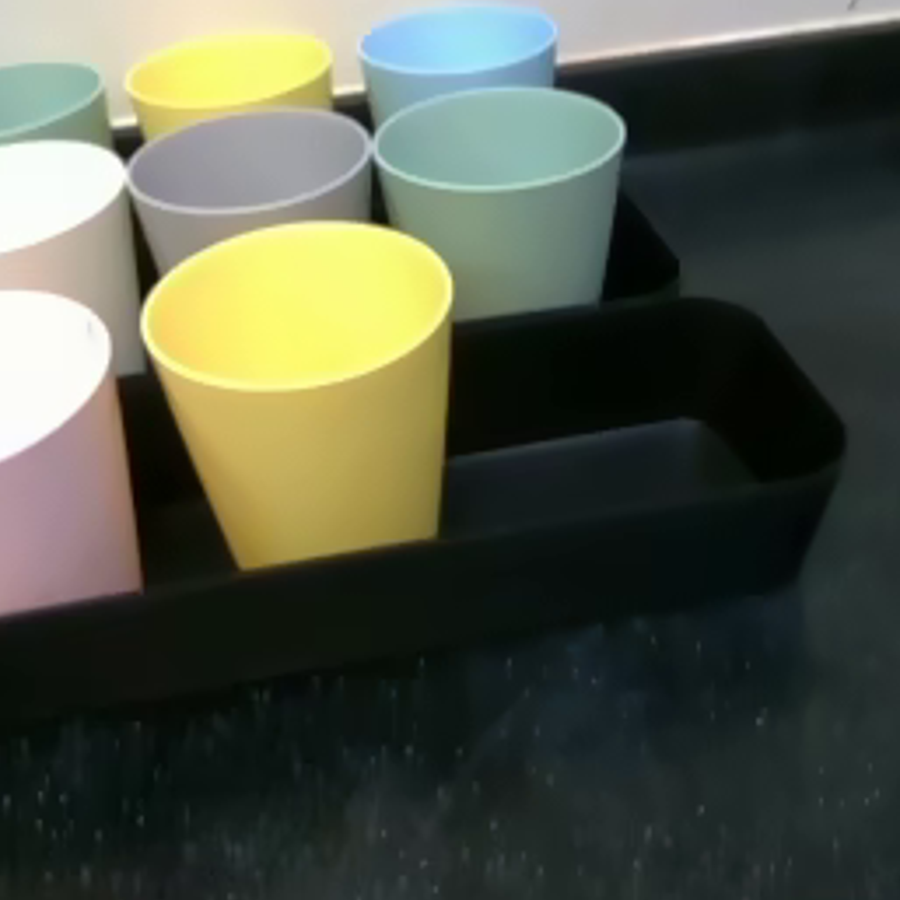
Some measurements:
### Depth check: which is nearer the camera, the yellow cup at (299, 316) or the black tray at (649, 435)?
Should be the yellow cup.

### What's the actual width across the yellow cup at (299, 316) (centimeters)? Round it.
That'd be about 6 cm.

